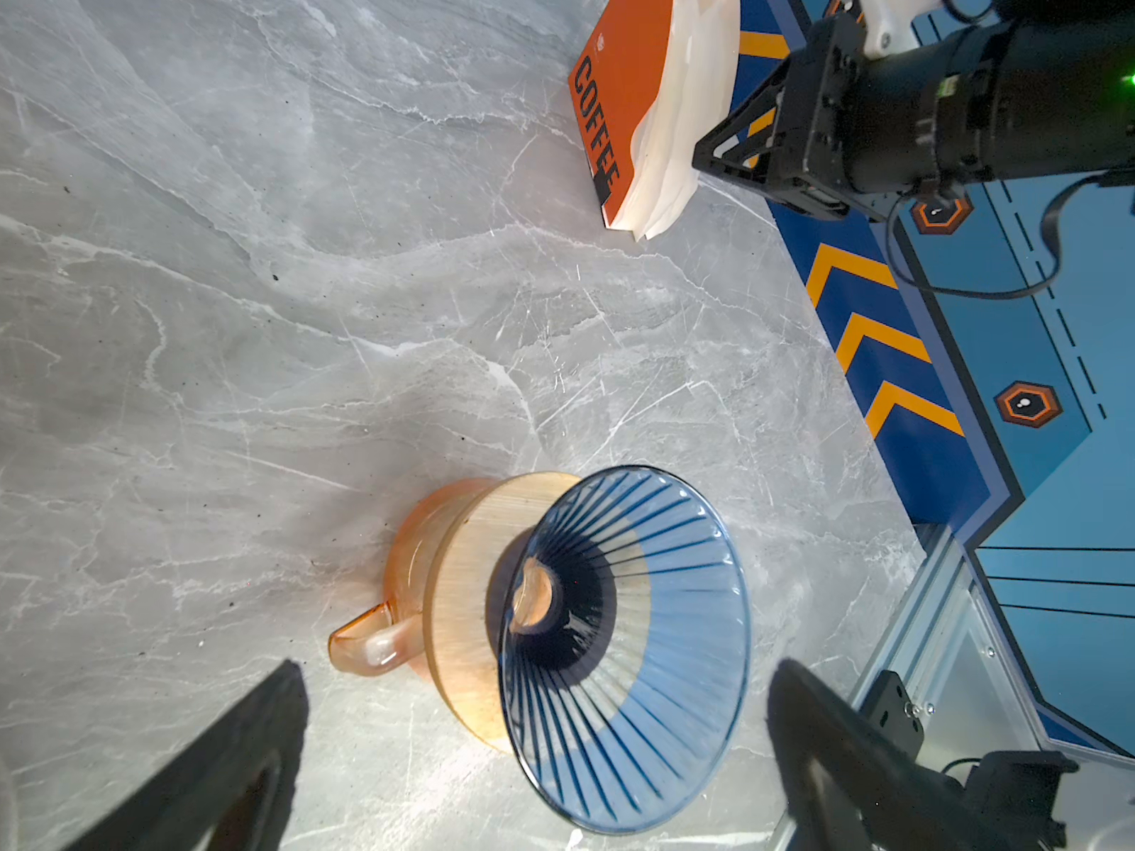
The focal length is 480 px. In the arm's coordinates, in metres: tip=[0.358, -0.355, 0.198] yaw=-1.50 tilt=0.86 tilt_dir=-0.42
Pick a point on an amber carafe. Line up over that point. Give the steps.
Amber carafe: at (408, 571)
Spot straight below the gripper: (404, 626)
Offset right in the picture ≈ 0.010 m
Offset up in the picture ≈ 0.018 m
Picture right, in the arm's axes = (cos(yaw), sin(yaw)) = (cos(-1.50), sin(-1.50)) = (0.071, -0.997)
Picture up, in the arm's axes = (-sin(yaw), cos(yaw)) = (0.997, 0.071)
Move = offset right × picture right + offset up × picture up = 0.010 × (0.071, -0.997) + 0.018 × (0.997, 0.071) = (0.019, -0.009) m
Goal = tip + move = (0.358, -0.355) + (0.019, -0.009) = (0.377, -0.364) m
Length of the move = √(0.019² + (-0.009)²) = 0.021 m
Lined up before moving (within 0.02 m)? 0.021 ≥ 0.02, so no
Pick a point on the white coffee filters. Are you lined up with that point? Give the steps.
White coffee filters: at (677, 118)
Spot straight below the gripper: (404, 626)
Offset right in the picture ≈ 0.150 m
Offset up in the picture ≈ 0.281 m
Picture right, in the arm's axes = (cos(yaw), sin(yaw)) = (cos(-1.50), sin(-1.50)) = (0.071, -0.997)
Picture up, in the arm's axes = (-sin(yaw), cos(yaw)) = (0.997, 0.071)
Move = offset right × picture right + offset up × picture up = 0.150 × (0.071, -0.997) + 0.281 × (0.997, 0.071) = (0.291, -0.130) m
Goal = tip + move = (0.358, -0.355) + (0.291, -0.130) = (0.649, -0.485) m
Length of the move = √(0.291² + (-0.130)²) = 0.319 m
Lined up (within 0.02 m)? 0.319 ≥ 0.02, so no
